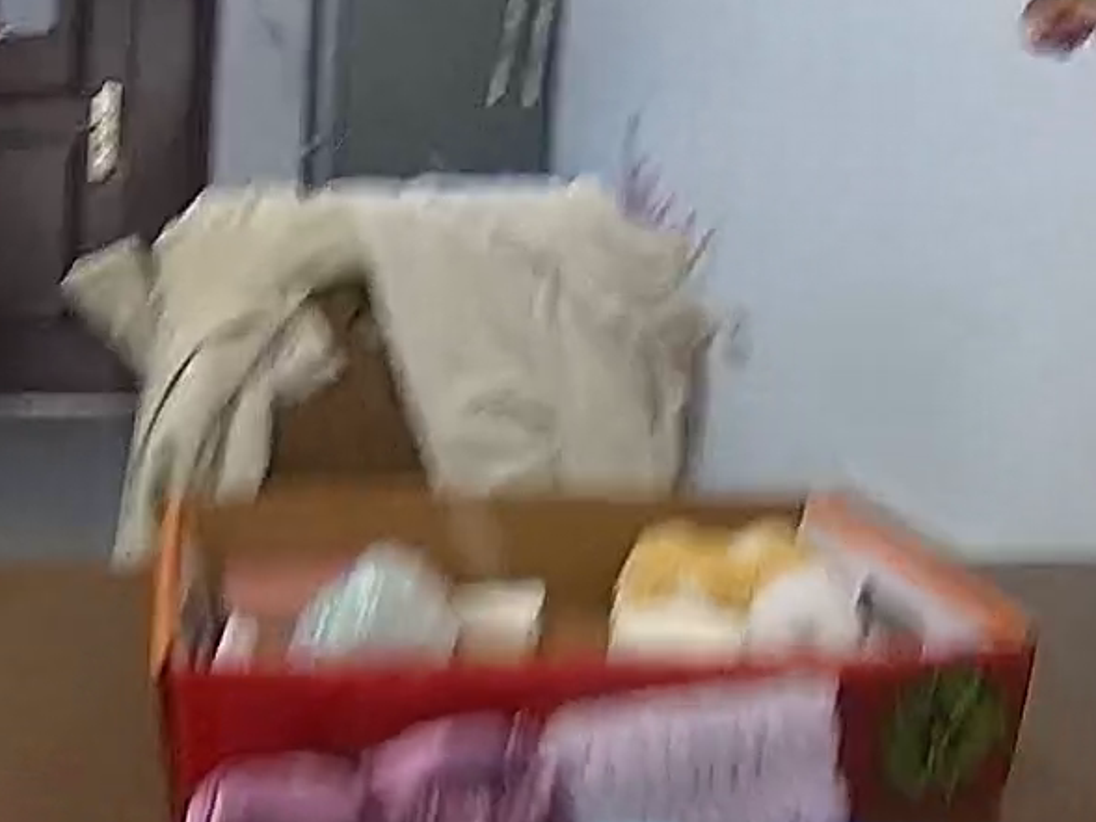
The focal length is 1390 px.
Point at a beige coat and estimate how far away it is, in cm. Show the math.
Location: (499, 335)
Endpoints: (136, 382), (708, 306)
Size in the image = sqrt((708 - 136)^2 + (382 - 306)^2) = 577 px
Physical size: about 54.7 cm
Distance from the camera = focal length * physical size / size in the image = 1390 * 54.7 / 577 = 131.8 cm
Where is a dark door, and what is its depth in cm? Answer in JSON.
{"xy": [45, 129], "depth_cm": 443.9}
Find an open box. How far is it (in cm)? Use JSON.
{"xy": [948, 677], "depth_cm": 50.7}
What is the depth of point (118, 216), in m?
4.597
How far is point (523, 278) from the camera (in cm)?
129.0
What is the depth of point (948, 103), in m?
1.471
